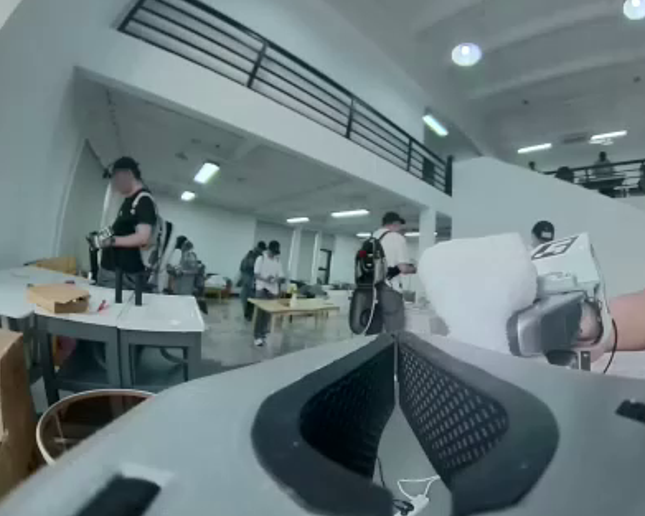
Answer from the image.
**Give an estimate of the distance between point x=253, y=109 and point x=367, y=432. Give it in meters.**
3.00

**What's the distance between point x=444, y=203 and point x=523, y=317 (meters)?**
5.30

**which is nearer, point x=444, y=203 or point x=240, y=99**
point x=240, y=99

